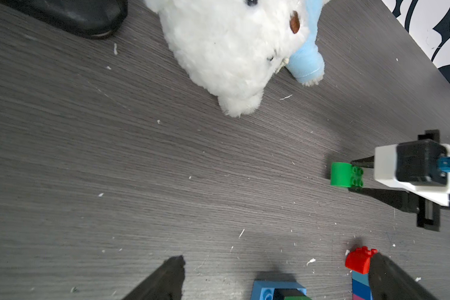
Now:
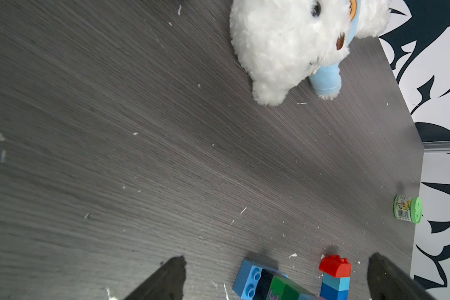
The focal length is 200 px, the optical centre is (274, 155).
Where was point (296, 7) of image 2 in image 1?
[221, 5]
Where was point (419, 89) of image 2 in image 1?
[435, 28]
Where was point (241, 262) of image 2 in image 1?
[251, 285]
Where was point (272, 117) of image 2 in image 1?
[252, 125]
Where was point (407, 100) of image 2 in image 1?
[423, 46]
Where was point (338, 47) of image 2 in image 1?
[294, 30]
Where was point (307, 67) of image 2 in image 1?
[268, 64]
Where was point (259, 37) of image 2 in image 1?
[195, 54]
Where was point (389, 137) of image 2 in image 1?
[407, 96]
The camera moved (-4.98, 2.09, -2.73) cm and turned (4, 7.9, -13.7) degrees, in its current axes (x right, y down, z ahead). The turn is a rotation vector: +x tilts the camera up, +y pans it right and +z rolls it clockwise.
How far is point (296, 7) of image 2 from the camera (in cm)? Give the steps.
Same point in image 1: (221, 5)
Lens distortion: small, but non-square pixels can throw off triangulation
Depth ≈ 16.6 cm
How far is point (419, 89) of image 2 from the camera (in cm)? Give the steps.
Same point in image 1: (435, 28)
Lens distortion: small, but non-square pixels can throw off triangulation
Depth ≈ 65.2 cm
